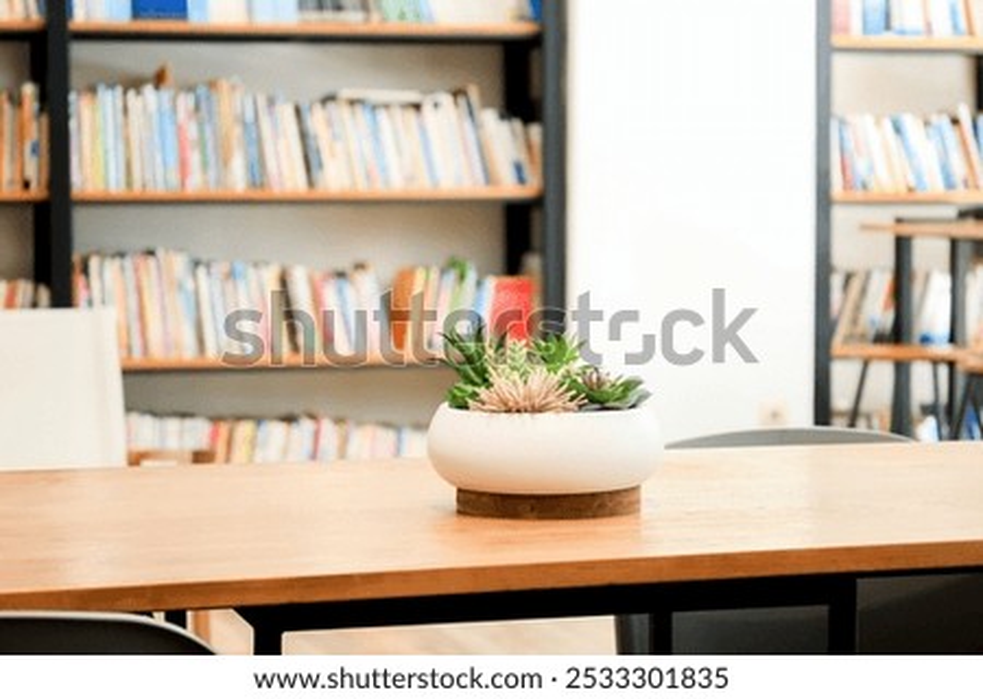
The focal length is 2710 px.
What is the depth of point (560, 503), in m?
2.900
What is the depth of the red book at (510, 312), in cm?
741.2
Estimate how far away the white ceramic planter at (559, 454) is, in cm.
287.2
